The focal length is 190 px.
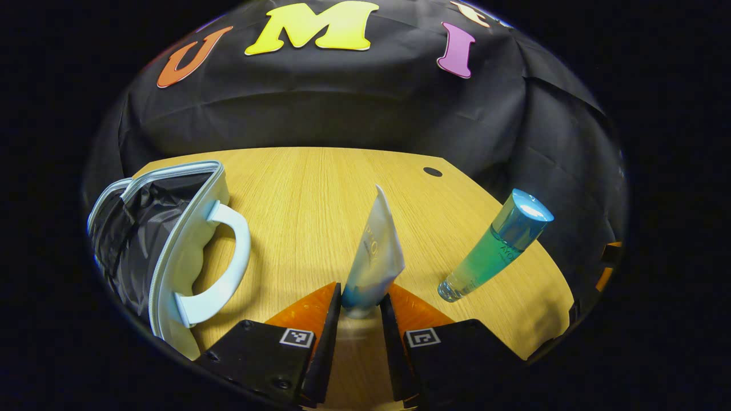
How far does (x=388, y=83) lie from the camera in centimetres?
39.1

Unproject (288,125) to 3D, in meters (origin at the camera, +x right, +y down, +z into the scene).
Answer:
(-0.212, -0.259, 0.427)

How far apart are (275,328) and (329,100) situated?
52.3 cm

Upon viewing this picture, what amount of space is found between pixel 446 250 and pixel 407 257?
0.063m

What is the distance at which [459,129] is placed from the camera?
53.0cm

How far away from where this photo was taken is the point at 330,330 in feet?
0.249

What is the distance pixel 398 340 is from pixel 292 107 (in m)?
0.545

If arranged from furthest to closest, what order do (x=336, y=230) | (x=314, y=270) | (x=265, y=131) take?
(x=265, y=131)
(x=336, y=230)
(x=314, y=270)

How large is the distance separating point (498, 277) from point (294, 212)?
0.314 metres

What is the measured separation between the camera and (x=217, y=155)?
0.370 meters

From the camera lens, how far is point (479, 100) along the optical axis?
0.441 m

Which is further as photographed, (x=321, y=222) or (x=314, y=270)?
(x=321, y=222)

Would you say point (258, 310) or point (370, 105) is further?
point (370, 105)

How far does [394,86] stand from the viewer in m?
0.399

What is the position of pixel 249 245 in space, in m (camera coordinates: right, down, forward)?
(-0.103, 0.039, 0.134)

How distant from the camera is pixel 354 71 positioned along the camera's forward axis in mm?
351

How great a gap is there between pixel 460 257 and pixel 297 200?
25.9 cm

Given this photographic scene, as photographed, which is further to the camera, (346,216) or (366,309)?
(346,216)

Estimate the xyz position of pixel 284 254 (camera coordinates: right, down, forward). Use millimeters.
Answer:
(-90, 60, 182)

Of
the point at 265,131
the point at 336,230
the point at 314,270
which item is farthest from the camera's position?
the point at 265,131

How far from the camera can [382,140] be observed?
0.525m

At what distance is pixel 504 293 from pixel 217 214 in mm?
378

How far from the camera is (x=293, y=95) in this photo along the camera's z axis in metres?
0.366
